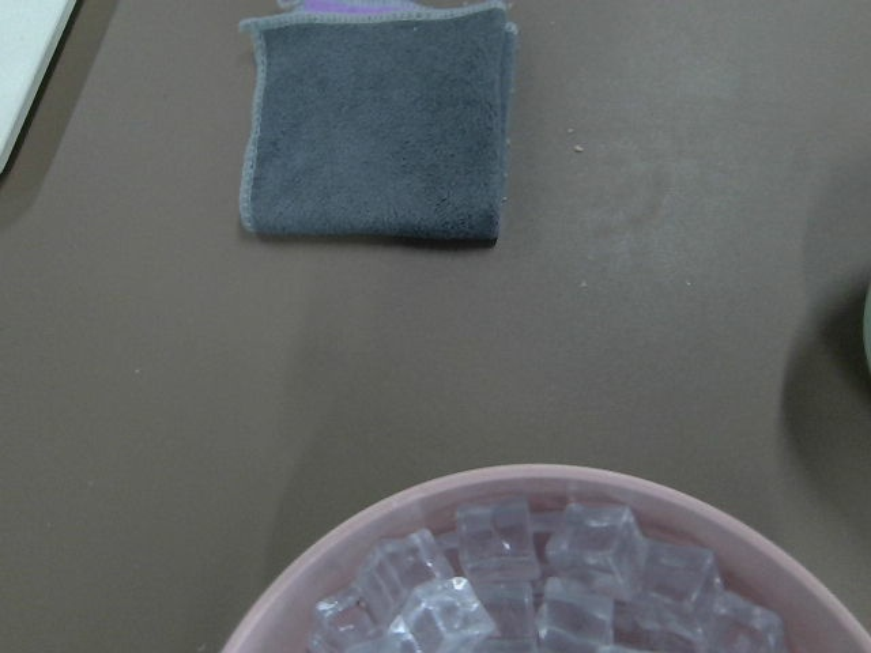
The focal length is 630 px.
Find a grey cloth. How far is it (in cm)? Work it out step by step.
Pixel: (383, 109)
Endpoints: (253, 120), (506, 120)
Span in pixels = 506 - 253 = 253 px
Actual span ≈ 12.4 cm
Depth = focal length · actual span / span in pixels = 630 · 12.4 / 253 = 30.9 cm
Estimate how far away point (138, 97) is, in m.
0.327
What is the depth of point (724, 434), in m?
0.269
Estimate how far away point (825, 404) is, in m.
0.269
